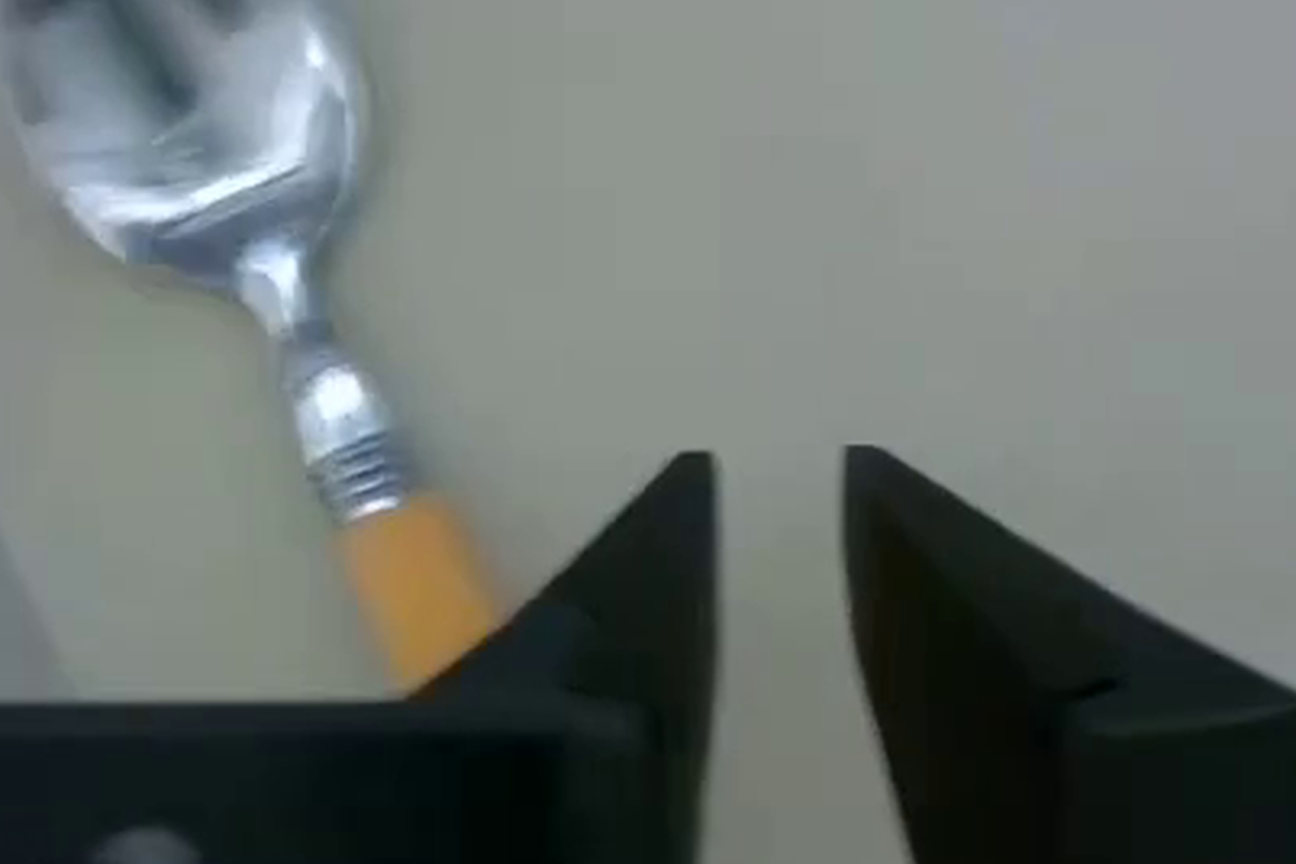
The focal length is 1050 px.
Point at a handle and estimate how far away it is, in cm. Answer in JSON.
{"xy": [414, 565], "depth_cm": 14.1}
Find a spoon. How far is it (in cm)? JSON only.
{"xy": [175, 49], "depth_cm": 15.2}
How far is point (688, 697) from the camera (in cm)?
7.0
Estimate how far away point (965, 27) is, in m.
0.166
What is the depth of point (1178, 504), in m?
0.157
